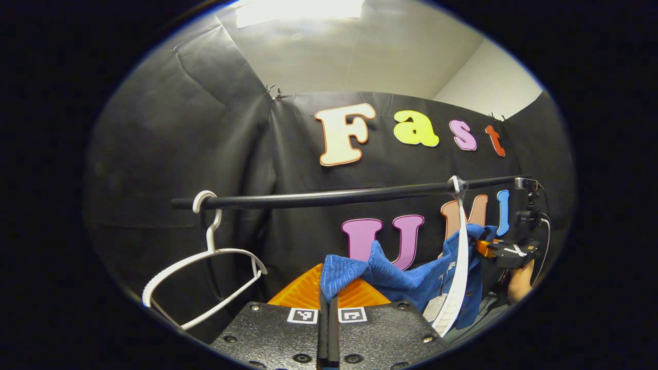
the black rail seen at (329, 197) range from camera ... 181 mm
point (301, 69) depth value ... 1308 mm
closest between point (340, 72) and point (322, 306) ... point (322, 306)
